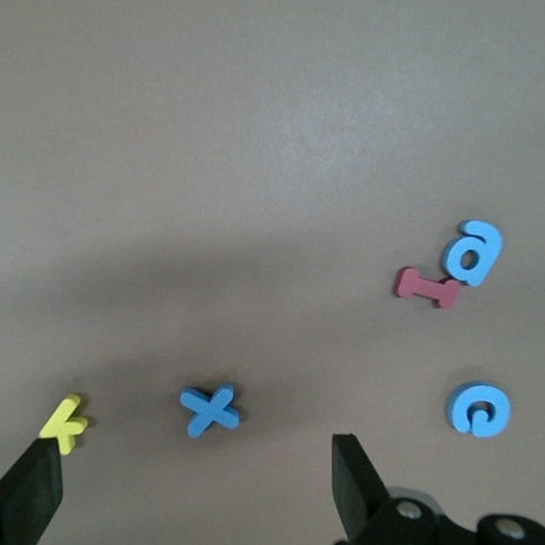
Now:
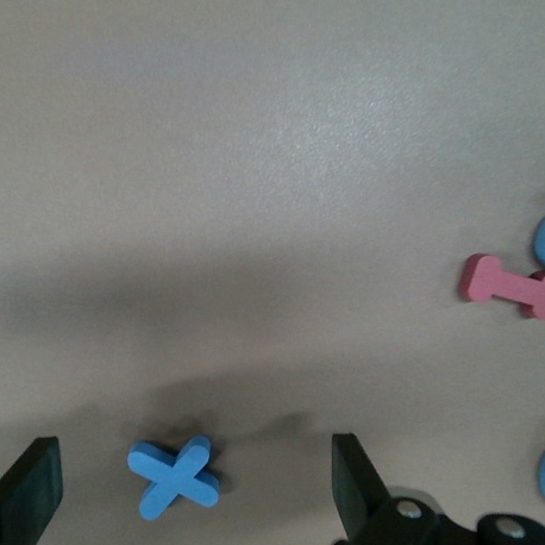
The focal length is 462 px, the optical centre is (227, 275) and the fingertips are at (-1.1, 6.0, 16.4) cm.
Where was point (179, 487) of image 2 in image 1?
[213, 416]
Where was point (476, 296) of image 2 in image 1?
[403, 294]
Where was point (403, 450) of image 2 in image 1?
[359, 394]
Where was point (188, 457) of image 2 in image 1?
[219, 396]
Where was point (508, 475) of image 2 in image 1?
[426, 409]
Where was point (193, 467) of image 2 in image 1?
[222, 403]
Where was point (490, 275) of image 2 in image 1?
[412, 281]
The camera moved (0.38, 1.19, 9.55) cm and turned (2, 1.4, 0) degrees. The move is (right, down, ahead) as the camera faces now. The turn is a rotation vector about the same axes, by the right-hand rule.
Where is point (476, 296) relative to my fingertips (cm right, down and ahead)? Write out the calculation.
In image 1: (403, 294)
Lens distortion: small
Corrected for the turn = (403, 294) rotated by (-2, -1.4, 0) degrees = (391, 310)
Shift in x = 391 − 476 = -85 px
Pixels from centre = 391 − 227 = 164 px
Depth = (focal length × move right − pixels from centre × move ahead) ÷ shift = (462 × 0.38 − 164 × 9.55) ÷ (-85) = (175.56 − 1566.2) ÷ (-85) = -1390.64 ÷ (-85) = 16.4 cm
Right of the camera = (x − centre x) × depth ÷ focal length = (476 − 227) × 16.4 ÷ 462 = 8.8 cm
Down from the camera = (y − centre y) × depth ÷ focal length = (296 − 275) × 16.4 ÷ 462 = 0.7 cm
Offset = (right, down, depth) − fingertips = (8.8, 0.7, 16.4) − (-1.1, 6.0, 16.4) = (9.9, -5.3, 0.0) cm
Would closing now pinch that exact spot? no
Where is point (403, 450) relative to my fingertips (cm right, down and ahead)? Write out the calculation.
In image 1: (359, 394)
Lens distortion: small
Corrected for the turn = (359, 394) rotated by (-2, -1.4, 0) degrees = (348, 411)
Shift in x = 348 − 403 = -55 px
Pixels from centre = 348 − 227 = 121 px
Depth = (focal length × move right − pixels from centre × move ahead) ÷ shift = (462 × 0.38 − 121 × 9.55) ÷ (-55) = (175.56 − 1155.55) ÷ (-55) = -979.99 ÷ (-55) = 17.8 cm
Right of the camera = (x − centre x) × depth ÷ focal length = (403 − 227) × 17.8 ÷ 462 = 6.8 cm
Down from the camera = (y − centre y) × depth ÷ focal length = (450 − 275) × 17.8 ÷ 462 = 6.7 cm
Offset = (right, down, depth) − fingertips = (6.8, 6.7, 17.8) − (-1.1, 6.0, 16.4) = (7.9, 0.7, 1.4) cm
Would closing now pinch that exact spot? no
